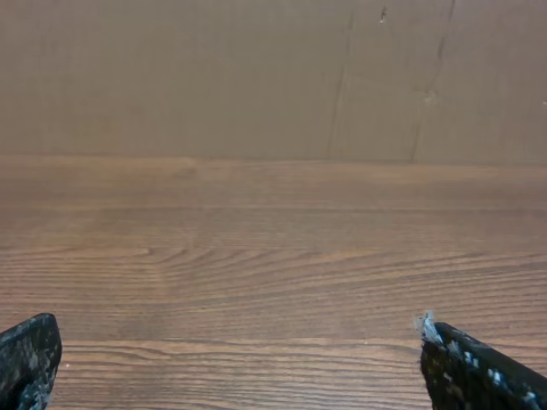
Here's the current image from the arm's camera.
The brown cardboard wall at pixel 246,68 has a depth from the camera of 21.9 in.
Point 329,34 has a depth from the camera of 21.5 in.
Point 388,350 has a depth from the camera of 12.0 in.
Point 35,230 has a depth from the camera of 15.9 in.
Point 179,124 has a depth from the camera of 23.1 in.
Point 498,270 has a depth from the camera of 16.1 in.
